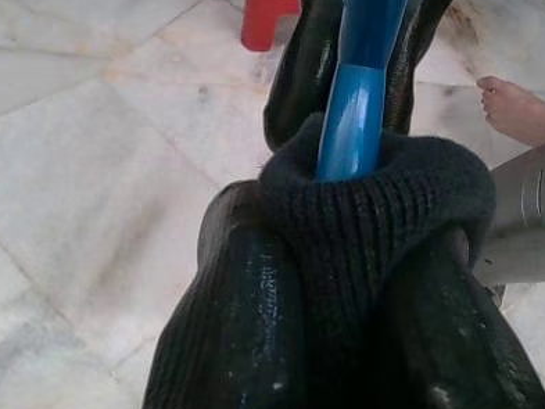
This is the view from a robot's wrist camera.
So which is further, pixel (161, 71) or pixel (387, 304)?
Pixel (161, 71).
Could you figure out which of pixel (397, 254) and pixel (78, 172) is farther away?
Pixel (78, 172).
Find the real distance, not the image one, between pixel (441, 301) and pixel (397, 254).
0.8 cm.
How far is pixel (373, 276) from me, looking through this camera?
6.5 cm.
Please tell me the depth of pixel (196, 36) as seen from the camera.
111.7 cm.
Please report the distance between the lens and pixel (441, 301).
6.0 cm.
